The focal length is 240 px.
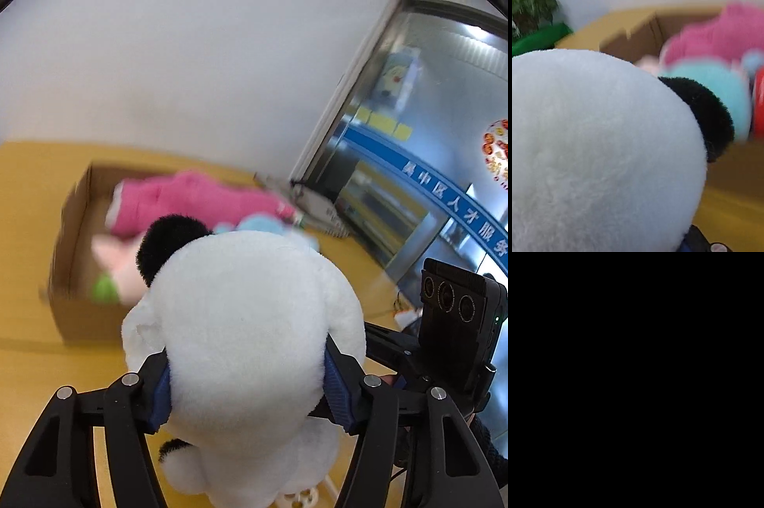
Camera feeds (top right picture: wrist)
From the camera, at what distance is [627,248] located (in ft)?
0.263

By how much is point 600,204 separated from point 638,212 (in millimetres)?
14

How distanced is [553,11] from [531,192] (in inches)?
53.50

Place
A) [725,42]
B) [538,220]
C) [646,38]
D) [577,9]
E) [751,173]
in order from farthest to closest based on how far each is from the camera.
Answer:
1. [577,9]
2. [646,38]
3. [725,42]
4. [751,173]
5. [538,220]

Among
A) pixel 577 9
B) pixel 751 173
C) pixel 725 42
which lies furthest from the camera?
pixel 577 9

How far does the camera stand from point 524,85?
0.084 metres

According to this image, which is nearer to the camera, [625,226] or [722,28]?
[625,226]

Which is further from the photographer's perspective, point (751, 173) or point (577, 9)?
point (577, 9)

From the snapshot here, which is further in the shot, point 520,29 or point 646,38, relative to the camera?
point 520,29

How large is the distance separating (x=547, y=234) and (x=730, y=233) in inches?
7.53

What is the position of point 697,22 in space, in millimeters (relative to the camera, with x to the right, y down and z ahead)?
(138, -214, 471)

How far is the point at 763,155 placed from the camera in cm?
18.6

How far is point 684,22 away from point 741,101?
1.100ft

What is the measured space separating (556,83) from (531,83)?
1.0 cm

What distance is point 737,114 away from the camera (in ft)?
0.714

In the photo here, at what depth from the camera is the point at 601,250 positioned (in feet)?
0.255

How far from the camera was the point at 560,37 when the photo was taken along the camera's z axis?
127.9cm

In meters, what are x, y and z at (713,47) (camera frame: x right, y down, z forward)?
(0.123, -0.118, 0.350)

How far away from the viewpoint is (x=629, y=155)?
0.081m

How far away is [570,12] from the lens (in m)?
1.210

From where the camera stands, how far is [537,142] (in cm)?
7.8

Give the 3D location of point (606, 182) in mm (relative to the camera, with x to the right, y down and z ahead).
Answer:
(-10, 19, 79)

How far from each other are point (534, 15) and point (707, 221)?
1.235m
